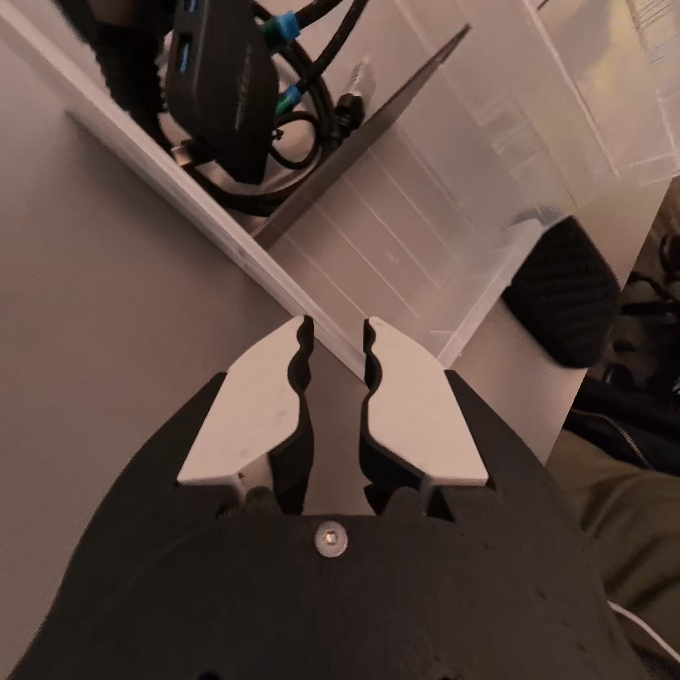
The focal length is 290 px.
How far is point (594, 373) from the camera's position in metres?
1.492

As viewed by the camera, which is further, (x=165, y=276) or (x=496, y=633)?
(x=165, y=276)

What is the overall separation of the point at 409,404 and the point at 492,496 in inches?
1.13

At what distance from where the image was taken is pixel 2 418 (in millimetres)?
156

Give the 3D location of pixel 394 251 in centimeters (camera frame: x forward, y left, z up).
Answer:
(24.6, -4.7, 7.6)

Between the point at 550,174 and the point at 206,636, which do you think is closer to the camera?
the point at 206,636

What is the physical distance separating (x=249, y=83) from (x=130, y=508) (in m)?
0.168

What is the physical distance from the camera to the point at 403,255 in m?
0.249

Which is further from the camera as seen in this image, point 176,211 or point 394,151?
point 394,151

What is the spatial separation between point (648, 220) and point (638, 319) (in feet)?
5.719

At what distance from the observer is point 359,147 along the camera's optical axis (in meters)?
0.201

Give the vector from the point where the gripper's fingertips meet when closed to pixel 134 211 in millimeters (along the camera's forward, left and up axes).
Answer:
(33, 127, 72)

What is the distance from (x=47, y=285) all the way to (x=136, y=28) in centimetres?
13.5

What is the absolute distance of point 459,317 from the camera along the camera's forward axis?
0.213 metres

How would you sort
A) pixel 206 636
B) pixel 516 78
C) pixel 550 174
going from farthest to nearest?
pixel 550 174, pixel 516 78, pixel 206 636

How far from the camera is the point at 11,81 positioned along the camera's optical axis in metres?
0.156

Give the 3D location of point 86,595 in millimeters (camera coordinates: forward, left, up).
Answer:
(46, 40, -41)

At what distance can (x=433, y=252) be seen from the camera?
26.1cm

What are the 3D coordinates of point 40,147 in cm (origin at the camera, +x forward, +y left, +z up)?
(16.1, 16.9, 10.8)

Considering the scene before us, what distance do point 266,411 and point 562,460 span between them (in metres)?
0.435

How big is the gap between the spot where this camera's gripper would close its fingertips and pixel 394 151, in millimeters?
189

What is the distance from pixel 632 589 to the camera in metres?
0.261

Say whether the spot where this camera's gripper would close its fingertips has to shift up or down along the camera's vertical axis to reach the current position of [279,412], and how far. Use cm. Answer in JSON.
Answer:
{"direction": "down", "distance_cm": 2.8}

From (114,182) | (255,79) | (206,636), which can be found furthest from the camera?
(114,182)

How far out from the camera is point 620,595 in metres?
0.262

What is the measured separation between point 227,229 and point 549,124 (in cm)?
23.6

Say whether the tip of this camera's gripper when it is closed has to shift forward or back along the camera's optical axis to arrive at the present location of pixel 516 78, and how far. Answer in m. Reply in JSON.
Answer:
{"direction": "forward", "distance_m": 0.052}
